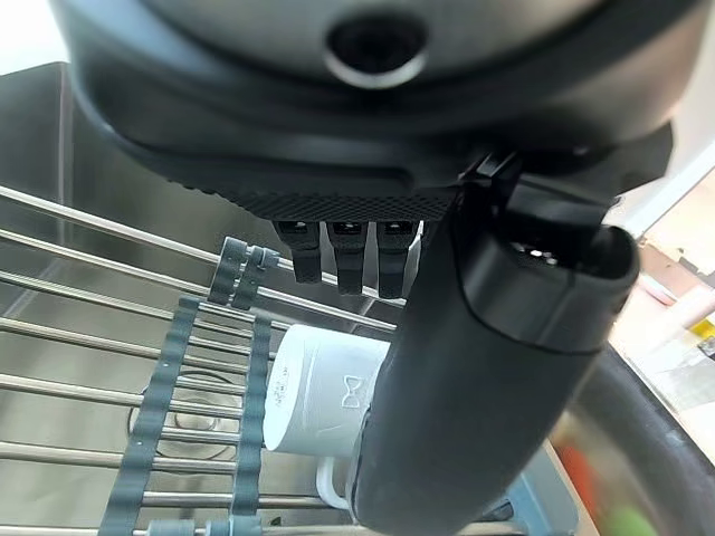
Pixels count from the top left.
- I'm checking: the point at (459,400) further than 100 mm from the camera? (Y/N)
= N
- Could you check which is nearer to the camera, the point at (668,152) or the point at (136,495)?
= point at (668,152)
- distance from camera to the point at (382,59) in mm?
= 42
